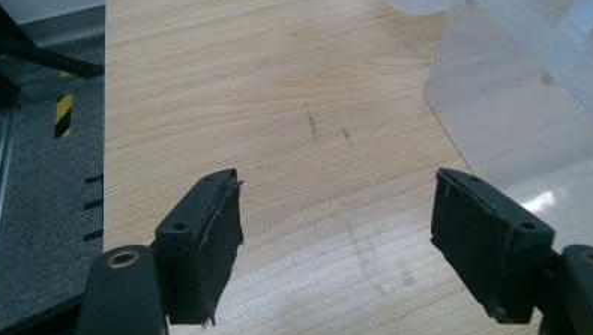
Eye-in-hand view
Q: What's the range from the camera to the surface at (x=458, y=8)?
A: 0.178 metres.
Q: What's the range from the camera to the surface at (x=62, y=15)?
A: 1.231 metres.
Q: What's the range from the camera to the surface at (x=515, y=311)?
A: 0.073 metres.
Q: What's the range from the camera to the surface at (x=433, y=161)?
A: 0.213 metres.
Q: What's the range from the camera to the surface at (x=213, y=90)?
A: 0.261 metres.
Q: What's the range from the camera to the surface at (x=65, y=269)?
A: 0.824 metres.
